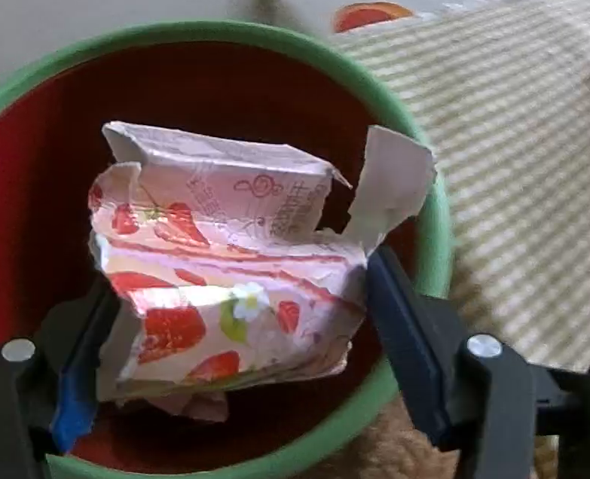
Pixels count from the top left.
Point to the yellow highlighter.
can't see any yellow highlighter
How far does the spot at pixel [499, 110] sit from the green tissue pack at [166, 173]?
green tissue pack not found
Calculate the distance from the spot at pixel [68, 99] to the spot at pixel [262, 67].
approx. 11.8 centimeters
